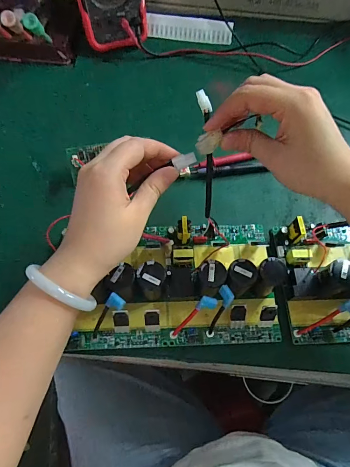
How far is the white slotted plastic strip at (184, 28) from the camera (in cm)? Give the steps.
Opposite edges: (147, 25), (231, 34)
True size ≈ 14.1 cm
Size in the image = √((231 − 147)² + (34 − 25)²) = 84 px
Focal length ≈ 320 px
Distance from the camera = focal length × true size ÷ size in the image = 320 × 14.1 ÷ 84 = 53.7 cm
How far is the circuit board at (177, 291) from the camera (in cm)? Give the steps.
Opposite edges: (67, 343), (281, 335)
True size ≈ 23.0 cm
Size in the image = √((281 − 67)² + (343 − 335)²) = 214 px
Distance from the camera = focal length × true size ÷ size in the image = 320 × 23.0 ÷ 214 = 34.4 cm
